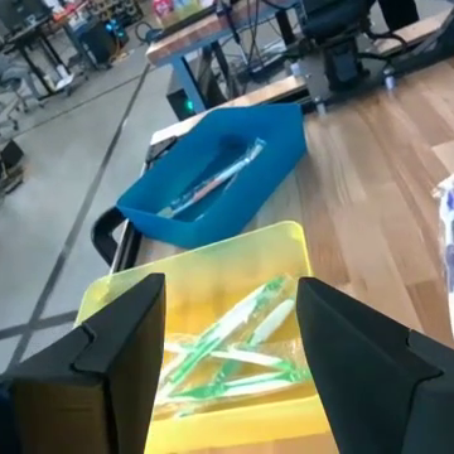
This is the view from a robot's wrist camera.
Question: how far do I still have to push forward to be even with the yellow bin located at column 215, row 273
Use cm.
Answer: 31.5 cm.

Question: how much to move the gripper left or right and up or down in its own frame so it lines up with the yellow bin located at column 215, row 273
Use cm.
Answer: 0.9 cm right, then 14.4 cm down.

